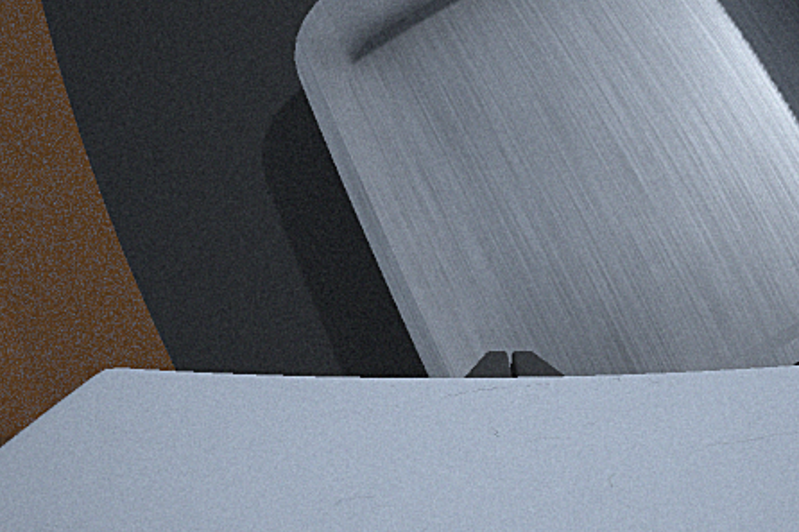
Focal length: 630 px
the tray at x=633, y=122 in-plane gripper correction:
Right: 1.5 inches, up: 2.0 inches
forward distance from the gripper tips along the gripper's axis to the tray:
2.1 inches
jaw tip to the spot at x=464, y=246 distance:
2.3 inches
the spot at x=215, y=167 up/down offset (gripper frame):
Up: 1.5 inches
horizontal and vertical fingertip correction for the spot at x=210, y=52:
Left: 4.1 inches, up: 3.2 inches
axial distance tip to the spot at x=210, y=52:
4.3 inches
